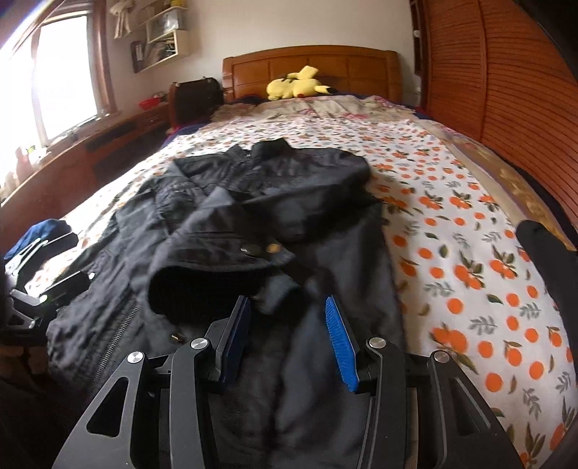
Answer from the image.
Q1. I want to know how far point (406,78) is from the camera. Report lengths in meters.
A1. approximately 1.267 m

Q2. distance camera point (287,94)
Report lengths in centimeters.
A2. approximately 133.9 cm

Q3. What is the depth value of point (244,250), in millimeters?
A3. approximately 201 mm

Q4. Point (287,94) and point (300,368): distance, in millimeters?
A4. approximately 1685 mm

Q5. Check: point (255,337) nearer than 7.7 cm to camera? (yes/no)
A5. no

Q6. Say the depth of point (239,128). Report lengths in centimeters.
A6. approximately 89.0 cm

